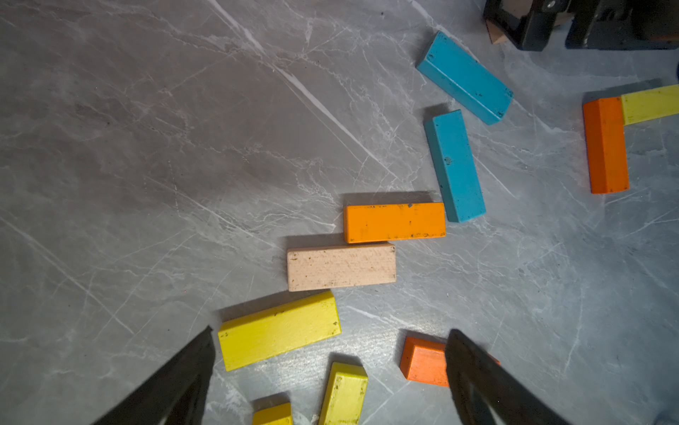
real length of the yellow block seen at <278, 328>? 8.7 cm
